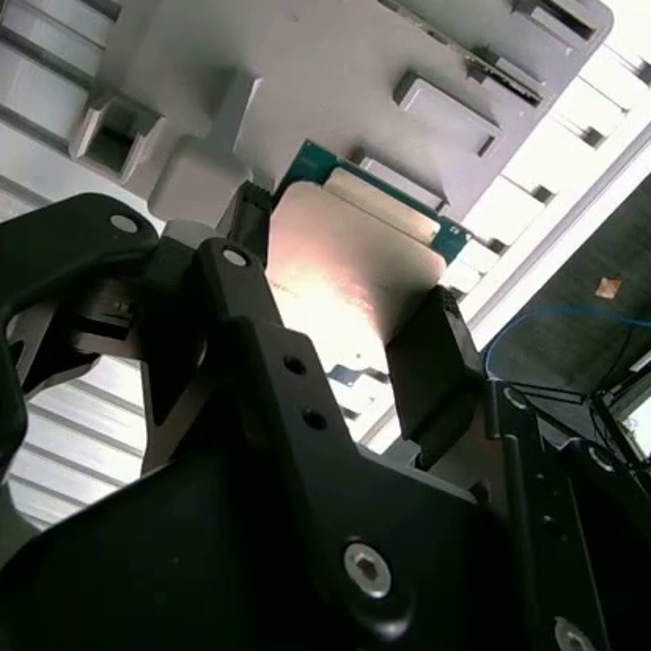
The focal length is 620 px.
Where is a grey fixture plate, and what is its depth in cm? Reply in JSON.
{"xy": [214, 7], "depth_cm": 30.7}
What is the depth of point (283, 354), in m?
0.089
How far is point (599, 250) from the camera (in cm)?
129.7
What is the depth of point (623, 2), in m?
0.306
